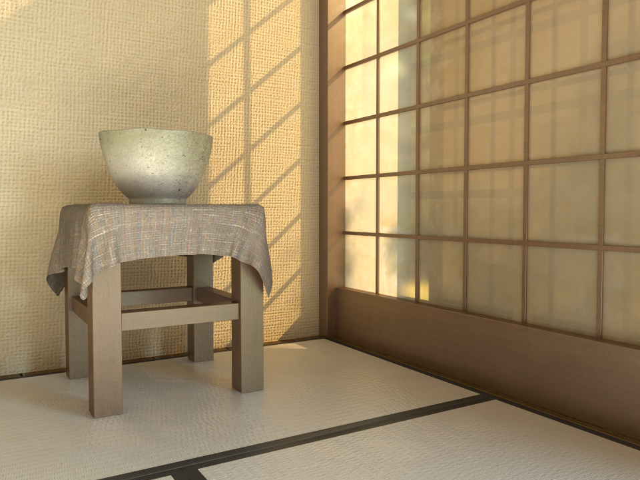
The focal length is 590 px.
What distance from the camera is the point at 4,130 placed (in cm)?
205

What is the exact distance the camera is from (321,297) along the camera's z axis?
8.95ft

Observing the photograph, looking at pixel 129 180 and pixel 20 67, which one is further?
pixel 20 67

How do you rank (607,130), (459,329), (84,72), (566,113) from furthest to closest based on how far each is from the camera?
(84,72) > (459,329) > (566,113) > (607,130)

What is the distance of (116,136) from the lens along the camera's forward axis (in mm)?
1769

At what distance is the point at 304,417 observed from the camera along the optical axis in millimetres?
1644

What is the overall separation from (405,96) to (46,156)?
1.36 m

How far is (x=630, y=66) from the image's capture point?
155 cm

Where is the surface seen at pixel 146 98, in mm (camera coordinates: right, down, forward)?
(-680, -555, 2299)

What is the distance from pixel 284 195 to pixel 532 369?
130cm

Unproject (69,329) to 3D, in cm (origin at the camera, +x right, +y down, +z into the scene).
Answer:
(-85, 30, 199)

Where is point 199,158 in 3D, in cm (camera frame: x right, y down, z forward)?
(-38, -26, 186)

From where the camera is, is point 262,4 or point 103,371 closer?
point 103,371

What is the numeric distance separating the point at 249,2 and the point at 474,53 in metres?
1.04

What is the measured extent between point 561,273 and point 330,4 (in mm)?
1595

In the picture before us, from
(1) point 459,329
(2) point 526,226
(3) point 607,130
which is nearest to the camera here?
(3) point 607,130

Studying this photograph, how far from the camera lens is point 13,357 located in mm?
2098

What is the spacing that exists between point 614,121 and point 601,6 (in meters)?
0.32

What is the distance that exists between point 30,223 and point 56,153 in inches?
10.6

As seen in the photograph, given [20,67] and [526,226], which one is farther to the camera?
[20,67]

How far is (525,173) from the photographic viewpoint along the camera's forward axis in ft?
6.03

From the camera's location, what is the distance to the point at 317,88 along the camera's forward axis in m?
2.70

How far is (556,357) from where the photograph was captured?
67.4 inches
